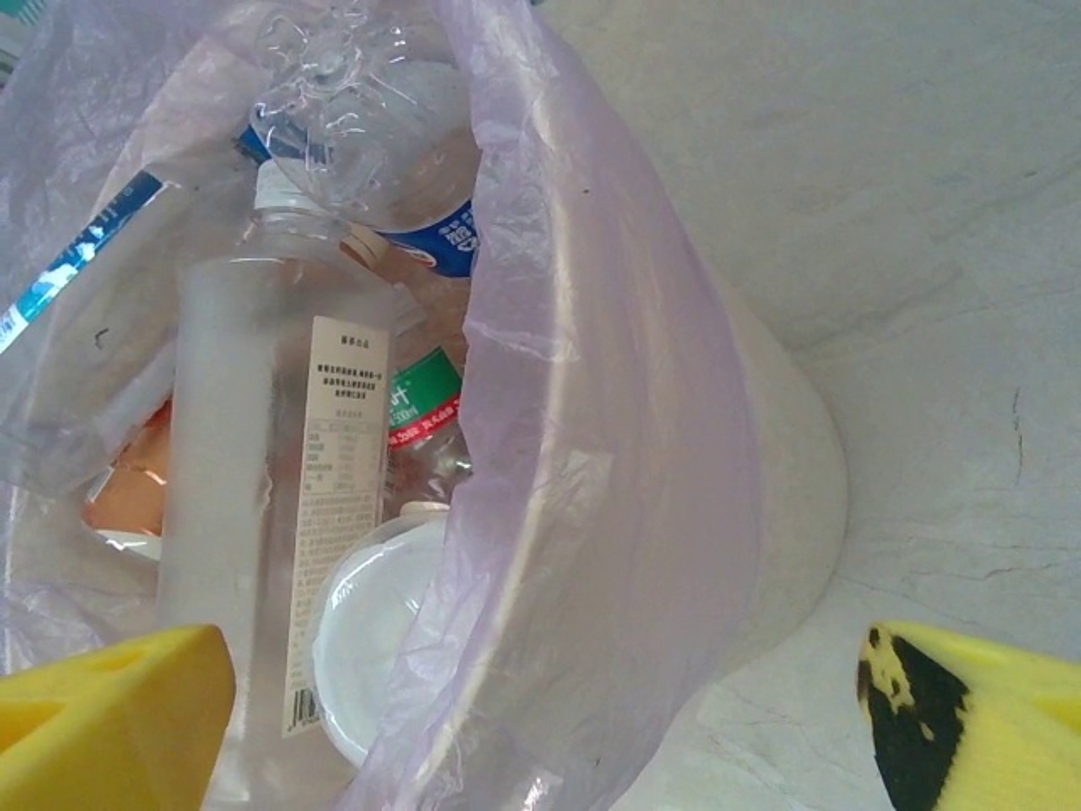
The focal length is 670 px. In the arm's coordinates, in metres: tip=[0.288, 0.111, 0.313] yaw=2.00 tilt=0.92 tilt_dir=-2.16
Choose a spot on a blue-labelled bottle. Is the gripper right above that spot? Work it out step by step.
Blue-labelled bottle: pixel (363, 169)
Going straight down, the gripper lands at: (627, 647)
Error right in the picture ≈ -0.066 m
Error up in the picture ≈ 0.117 m
Picture right, in the arm's axes = (cos(yaw), sin(yaw)) = (cos(2.00), sin(2.00)) = (-0.416, 0.909)
Picture up, in the arm's axes = (-sin(yaw), cos(yaw)) = (-0.909, -0.416)
Move = error right * picture right + error up * picture up = -0.066 * (-0.416, 0.909) + 0.117 * (-0.909, -0.416) = (-0.079, -0.109) m
New position = tip + move = (0.288, 0.111) + (-0.079, -0.109) = (0.209, 0.002) m
Distance to move = sqrt((-0.079)^2 + (-0.109)^2) = 0.135 m
Lined up (within 0.02 m)? 0.135 >= 0.02, so no
